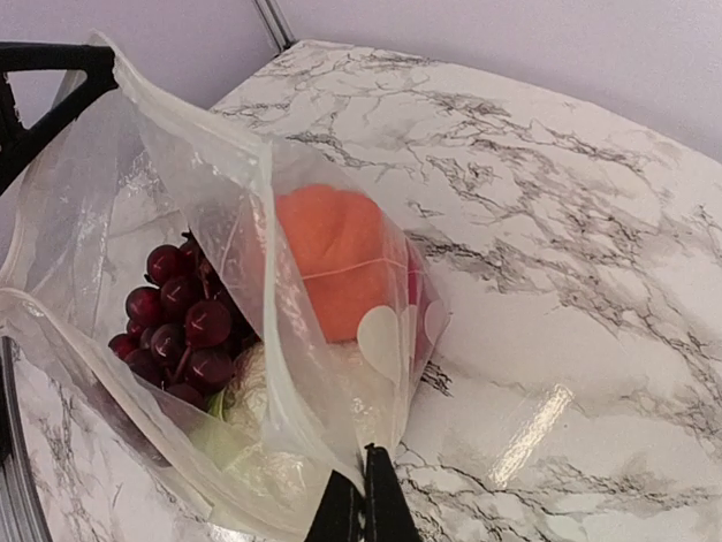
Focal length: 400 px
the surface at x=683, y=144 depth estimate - 28.8cm
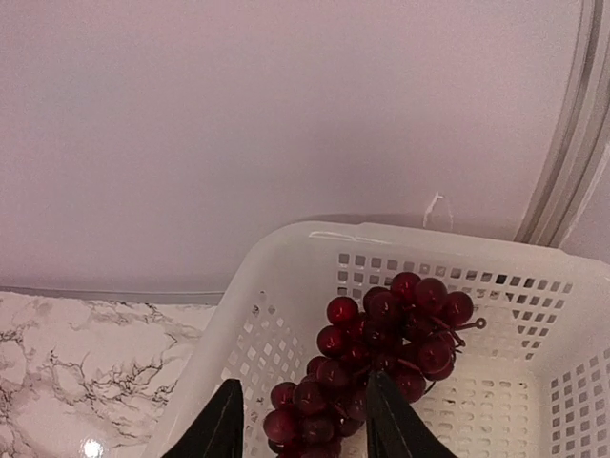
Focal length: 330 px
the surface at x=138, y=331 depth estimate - 28.3cm
